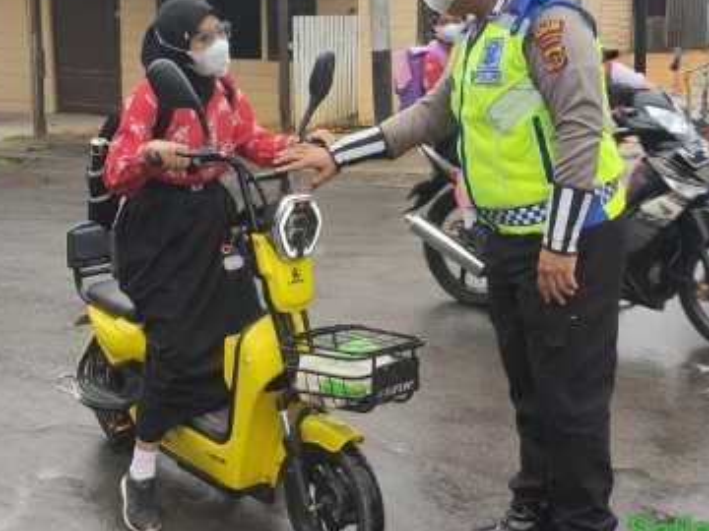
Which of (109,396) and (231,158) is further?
(109,396)

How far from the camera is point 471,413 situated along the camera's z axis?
4793mm

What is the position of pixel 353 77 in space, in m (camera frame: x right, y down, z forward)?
(-0.01, -2.15, 13.34)

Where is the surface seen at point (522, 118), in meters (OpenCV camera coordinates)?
(0.46, -0.40, 3.18)

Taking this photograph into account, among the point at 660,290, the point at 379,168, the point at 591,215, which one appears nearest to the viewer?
the point at 591,215

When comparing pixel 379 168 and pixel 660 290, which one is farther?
pixel 379 168

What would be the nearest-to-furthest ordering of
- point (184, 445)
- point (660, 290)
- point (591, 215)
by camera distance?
point (591, 215)
point (184, 445)
point (660, 290)

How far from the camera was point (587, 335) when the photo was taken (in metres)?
3.27

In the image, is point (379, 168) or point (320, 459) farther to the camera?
point (379, 168)

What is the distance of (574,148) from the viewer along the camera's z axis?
306 cm

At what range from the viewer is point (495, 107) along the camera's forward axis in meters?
3.20

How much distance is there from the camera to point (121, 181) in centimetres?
349

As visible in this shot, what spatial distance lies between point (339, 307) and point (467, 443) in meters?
1.99

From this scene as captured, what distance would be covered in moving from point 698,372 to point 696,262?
51 cm

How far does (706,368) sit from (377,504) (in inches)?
98.3

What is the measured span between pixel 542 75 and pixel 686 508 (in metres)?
1.67

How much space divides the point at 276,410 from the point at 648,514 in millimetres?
1302

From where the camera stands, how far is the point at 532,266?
10.7 ft

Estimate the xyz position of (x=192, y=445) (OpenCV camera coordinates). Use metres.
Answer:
(-0.52, 0.58, 3.79)

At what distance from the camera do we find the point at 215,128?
376 cm

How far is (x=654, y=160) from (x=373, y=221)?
12.1 ft

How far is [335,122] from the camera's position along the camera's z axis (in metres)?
13.4

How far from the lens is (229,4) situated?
1394 centimetres
